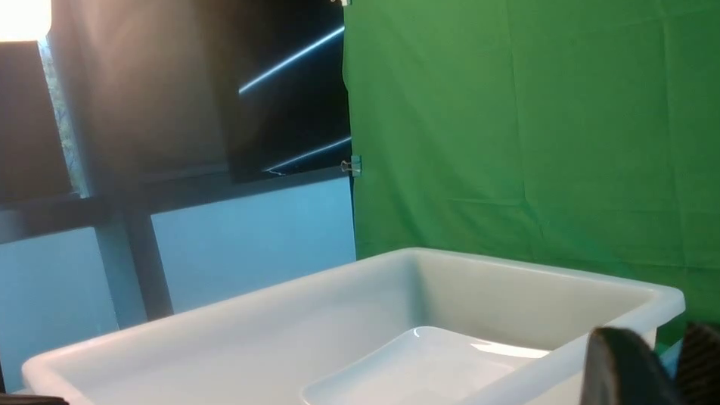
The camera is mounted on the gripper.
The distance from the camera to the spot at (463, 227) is 918 mm.
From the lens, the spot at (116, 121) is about 1164 mm away.
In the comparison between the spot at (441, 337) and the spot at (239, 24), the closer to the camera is the spot at (441, 337).
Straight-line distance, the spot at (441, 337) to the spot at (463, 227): 158 mm.
